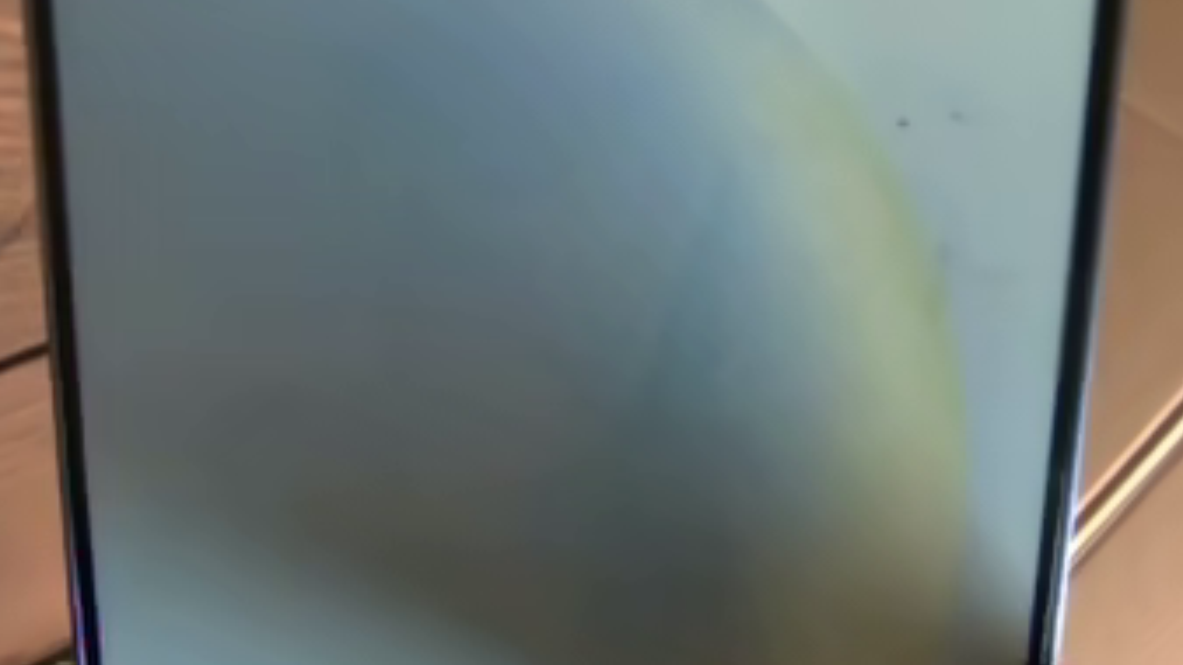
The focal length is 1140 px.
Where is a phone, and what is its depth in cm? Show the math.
Pixel: (575, 12)
Endpoints: (54, 339), (1086, 339)
Span in the image = 1086 - 54 = 1032 px
Real span ≈ 7.0 cm
Distance from the camera = focal length * real span / span in the image = 1140 * 7.0 / 1032 = 7.7 cm
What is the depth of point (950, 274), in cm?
7.7
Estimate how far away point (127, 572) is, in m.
0.082
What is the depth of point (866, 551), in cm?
8.3
